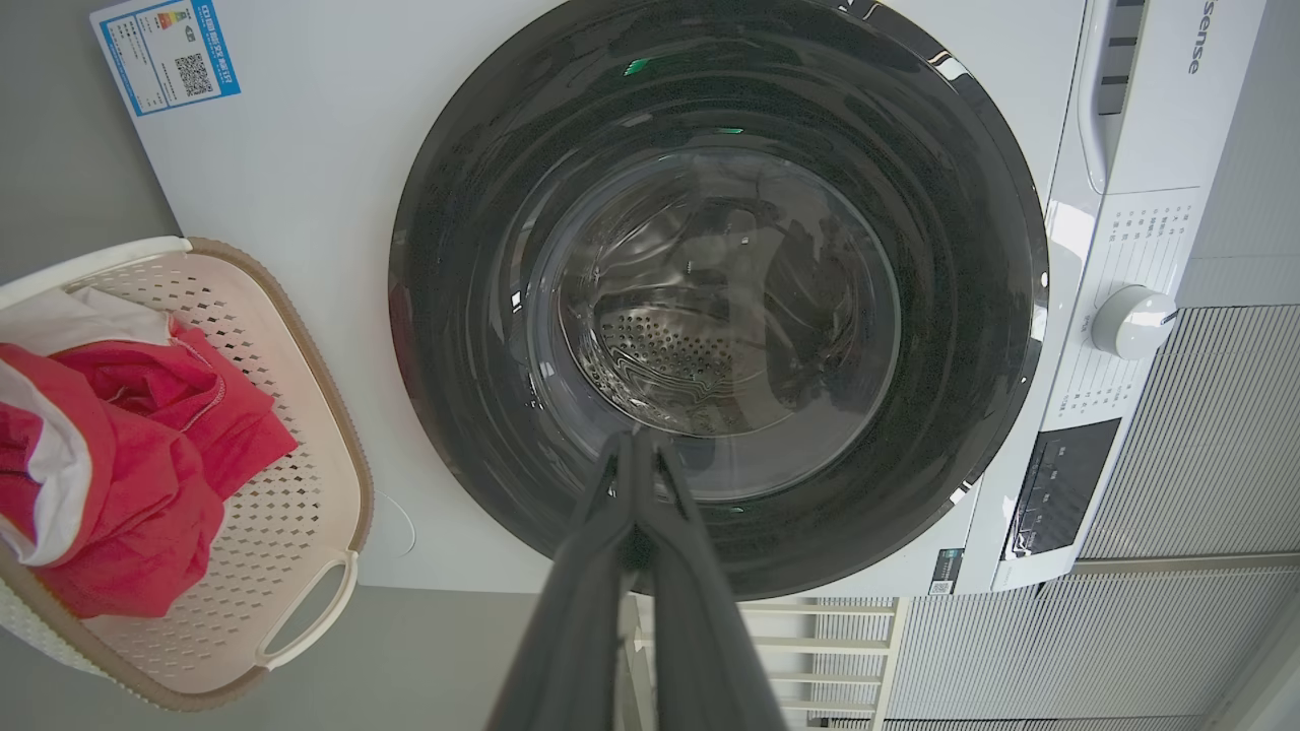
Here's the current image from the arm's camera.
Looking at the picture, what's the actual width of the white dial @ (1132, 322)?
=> Around 5.0 centimeters, I'd say.
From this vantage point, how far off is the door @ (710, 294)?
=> 40.4 centimeters or so.
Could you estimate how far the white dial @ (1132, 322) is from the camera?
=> The camera is 33.3 centimeters from the white dial @ (1132, 322).
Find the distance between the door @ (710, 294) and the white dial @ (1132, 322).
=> Best guess: 29.8 centimeters.
